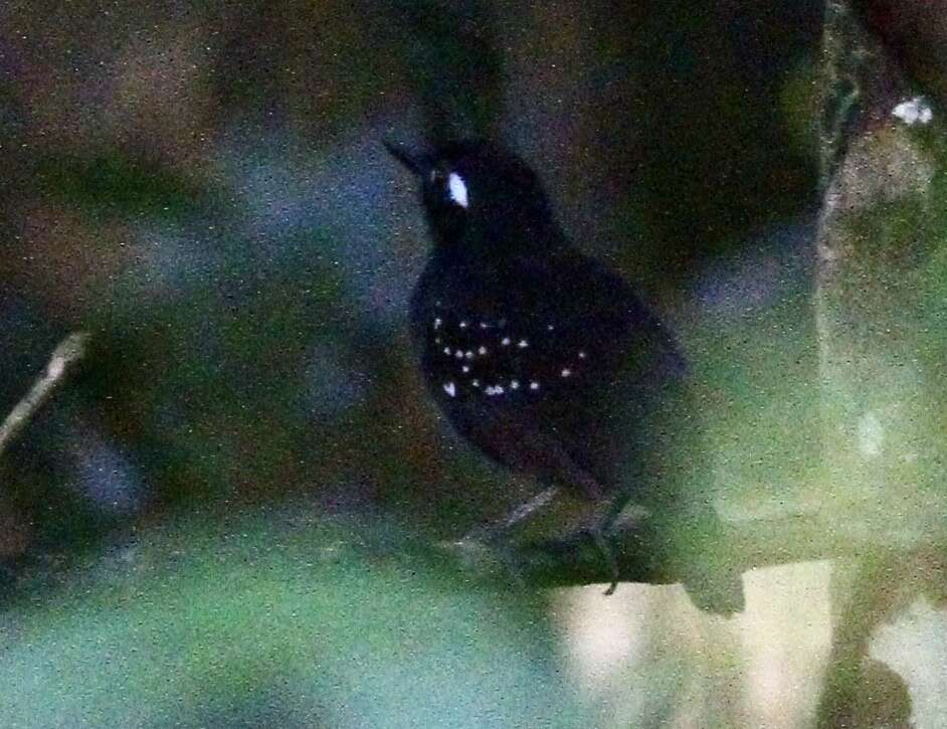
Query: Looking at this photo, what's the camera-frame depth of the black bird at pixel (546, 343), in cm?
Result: 44.3 cm
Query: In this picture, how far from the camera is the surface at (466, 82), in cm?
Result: 43.3 cm
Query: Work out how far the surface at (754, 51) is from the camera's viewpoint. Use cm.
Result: 44.5 cm
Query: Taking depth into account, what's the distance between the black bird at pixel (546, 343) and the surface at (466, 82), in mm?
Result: 74 mm
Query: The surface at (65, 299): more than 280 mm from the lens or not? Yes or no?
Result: Yes
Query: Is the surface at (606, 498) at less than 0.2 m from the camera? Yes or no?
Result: No
